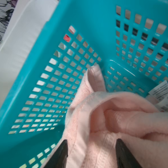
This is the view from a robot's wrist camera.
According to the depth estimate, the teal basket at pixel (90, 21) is 113 mm from the camera.
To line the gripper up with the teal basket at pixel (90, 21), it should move 3 mm left and 104 mm up.
